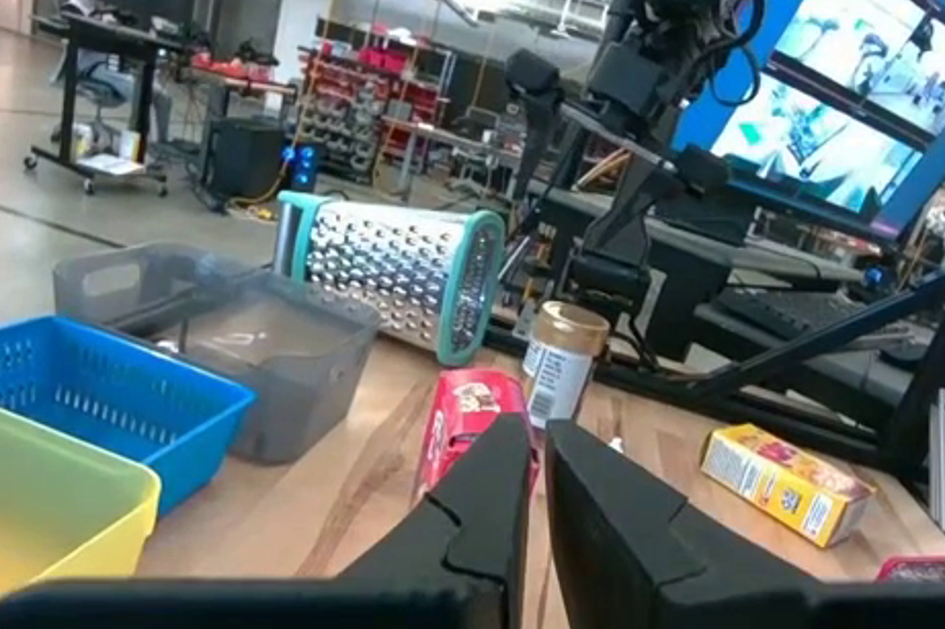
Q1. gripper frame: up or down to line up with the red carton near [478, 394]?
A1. down

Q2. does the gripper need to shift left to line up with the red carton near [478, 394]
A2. yes

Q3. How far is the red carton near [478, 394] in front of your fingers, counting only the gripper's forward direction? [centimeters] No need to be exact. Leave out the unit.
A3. 19

